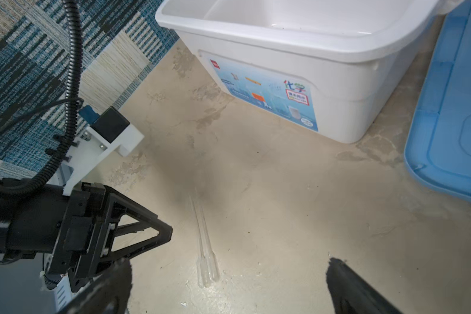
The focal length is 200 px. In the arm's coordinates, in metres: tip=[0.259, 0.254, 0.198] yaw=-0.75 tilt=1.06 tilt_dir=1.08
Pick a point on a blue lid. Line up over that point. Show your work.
Blue lid: pixel (462, 147)
Spot straight below the gripper: (292, 280)
Offset right in the image ≈ 0.201 m
Offset up in the image ≈ 0.113 m
Image right, in the arm's axes = (cos(yaw), sin(yaw)) = (cos(-0.75), sin(-0.75)) = (0.732, -0.682)
Image up, in the arm's axes = (-sin(yaw), cos(yaw)) = (0.682, 0.732)
Move = offset right × image right + offset up × image up = 0.201 × (0.732, -0.682) + 0.113 × (0.682, 0.732) = (0.224, -0.054) m
New position = tip + move = (0.259, 0.254) + (0.224, -0.054) = (0.483, 0.200) m
Length of the move = √(0.224² + (-0.054)²) = 0.230 m
Lined up already (within 0.02 m)? 0.230 ≥ 0.02, so no
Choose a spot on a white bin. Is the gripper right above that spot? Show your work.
White bin: pixel (309, 49)
Spot straight below the gripper: (292, 280)
Offset right in the image ≈ 0.062 m
Offset up in the image ≈ 0.133 m
Image right, in the arm's axes = (cos(yaw), sin(yaw)) = (cos(-0.75), sin(-0.75)) = (0.732, -0.682)
Image up, in the arm's axes = (-sin(yaw), cos(yaw)) = (0.682, 0.732)
Move = offset right × image right + offset up × image up = 0.062 × (0.732, -0.682) + 0.133 × (0.682, 0.732) = (0.136, 0.055) m
New position = tip + move = (0.259, 0.254) + (0.136, 0.055) = (0.395, 0.309) m
Length of the move = √(0.136² + 0.055²) = 0.147 m
Lined up (within 0.02 m)? 0.147 ≥ 0.02, so no
